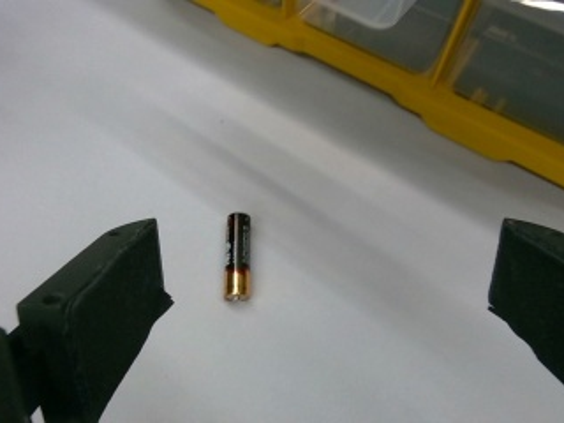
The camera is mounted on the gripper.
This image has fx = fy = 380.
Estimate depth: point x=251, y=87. roughly 28.7 cm
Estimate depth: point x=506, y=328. roughly 19.5 cm
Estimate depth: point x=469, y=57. roughly 22.0 cm
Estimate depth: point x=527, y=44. roughly 19.6 cm
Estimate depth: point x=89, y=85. roughly 29.6 cm
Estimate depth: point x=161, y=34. roughly 32.1 cm
